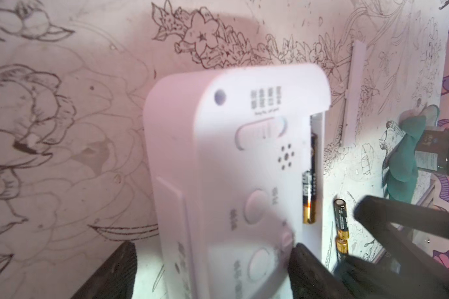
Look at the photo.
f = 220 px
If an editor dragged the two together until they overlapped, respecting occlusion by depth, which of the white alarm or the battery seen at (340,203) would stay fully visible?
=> the white alarm
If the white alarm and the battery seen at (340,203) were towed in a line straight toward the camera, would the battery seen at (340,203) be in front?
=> no
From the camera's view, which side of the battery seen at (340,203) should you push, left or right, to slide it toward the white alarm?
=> right
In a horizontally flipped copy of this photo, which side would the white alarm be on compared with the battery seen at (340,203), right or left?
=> right
